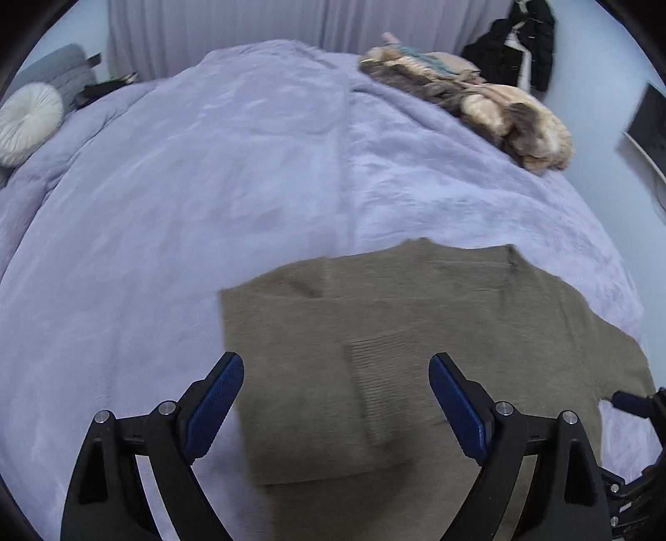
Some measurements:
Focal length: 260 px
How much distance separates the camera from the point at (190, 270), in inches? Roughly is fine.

8 inches

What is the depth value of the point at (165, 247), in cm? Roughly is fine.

22 centimeters

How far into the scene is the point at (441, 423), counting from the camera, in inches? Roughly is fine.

7 inches

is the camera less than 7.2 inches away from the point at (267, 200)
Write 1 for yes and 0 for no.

0

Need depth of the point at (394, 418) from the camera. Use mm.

171 millimeters

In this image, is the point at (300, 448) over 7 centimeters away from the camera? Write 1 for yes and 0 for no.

1

